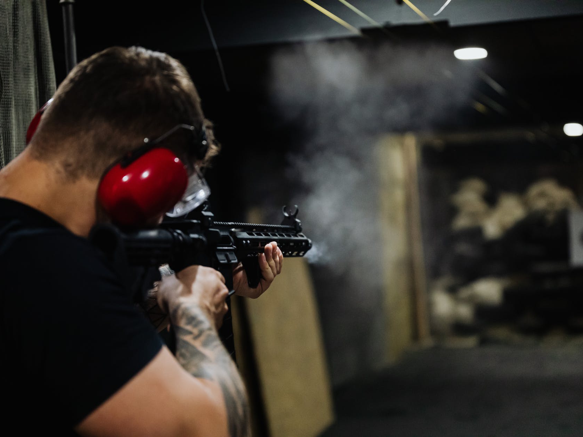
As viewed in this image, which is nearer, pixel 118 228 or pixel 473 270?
pixel 118 228

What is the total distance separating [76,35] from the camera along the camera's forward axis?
2.72 meters

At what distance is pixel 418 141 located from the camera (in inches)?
280

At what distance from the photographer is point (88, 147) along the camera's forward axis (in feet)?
2.86

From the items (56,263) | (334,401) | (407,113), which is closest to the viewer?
(56,263)

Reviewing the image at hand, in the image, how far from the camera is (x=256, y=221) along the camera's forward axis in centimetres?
438

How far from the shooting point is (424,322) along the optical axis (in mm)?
7087

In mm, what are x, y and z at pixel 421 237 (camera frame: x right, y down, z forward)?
(1519, 220, 7150)

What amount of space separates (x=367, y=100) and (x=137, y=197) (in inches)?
175

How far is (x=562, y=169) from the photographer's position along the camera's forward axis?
23.6 feet

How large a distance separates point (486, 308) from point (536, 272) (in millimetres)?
714

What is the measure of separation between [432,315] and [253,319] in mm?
3990

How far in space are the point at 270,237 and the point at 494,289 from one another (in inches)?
241

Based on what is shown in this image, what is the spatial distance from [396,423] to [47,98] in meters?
3.15

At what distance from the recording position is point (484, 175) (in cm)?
734

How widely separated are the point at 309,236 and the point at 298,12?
2.05m

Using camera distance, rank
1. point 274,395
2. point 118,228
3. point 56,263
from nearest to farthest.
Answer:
point 56,263 → point 118,228 → point 274,395

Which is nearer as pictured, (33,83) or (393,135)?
(33,83)

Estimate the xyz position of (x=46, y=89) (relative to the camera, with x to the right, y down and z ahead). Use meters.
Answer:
(-0.79, -0.42, 2.00)

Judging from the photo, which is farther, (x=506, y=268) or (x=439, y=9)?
(x=506, y=268)

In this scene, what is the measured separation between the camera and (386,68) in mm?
3950

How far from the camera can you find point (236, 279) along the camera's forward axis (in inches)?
62.6

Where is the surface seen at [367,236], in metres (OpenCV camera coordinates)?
(0.72, 0.17, 5.76)
